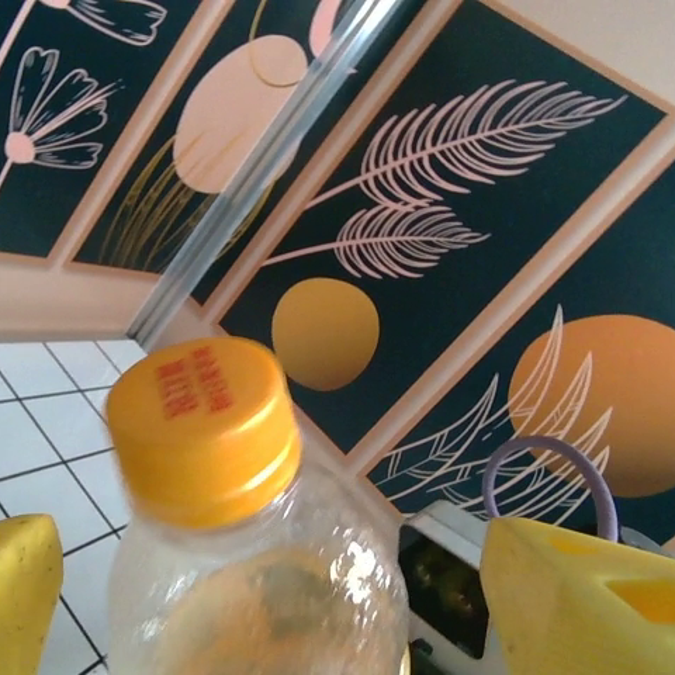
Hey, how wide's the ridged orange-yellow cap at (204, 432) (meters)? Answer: Approx. 0.028 meters.
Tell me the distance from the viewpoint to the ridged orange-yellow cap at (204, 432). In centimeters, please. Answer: Approx. 8.0 centimeters.
